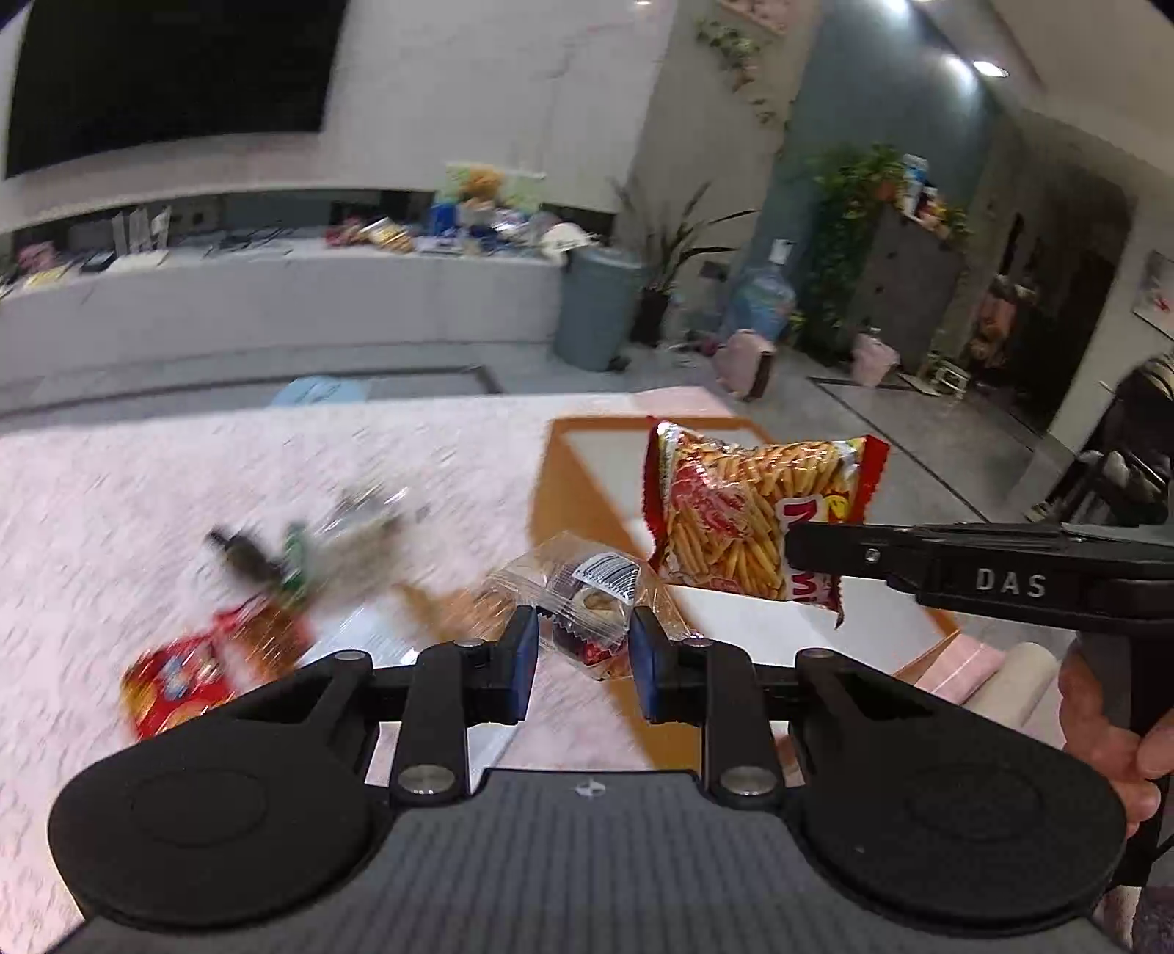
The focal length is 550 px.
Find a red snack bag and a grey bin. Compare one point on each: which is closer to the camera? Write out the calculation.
Red snack bag: pixel (723, 505), depth ≈ 19.2 cm
Grey bin: pixel (601, 282), depth ≈ 167.9 cm
Depths: 19.2 < 167.9
Closer: red snack bag
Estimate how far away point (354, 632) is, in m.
0.35
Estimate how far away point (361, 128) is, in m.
1.39
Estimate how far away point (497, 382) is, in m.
1.63
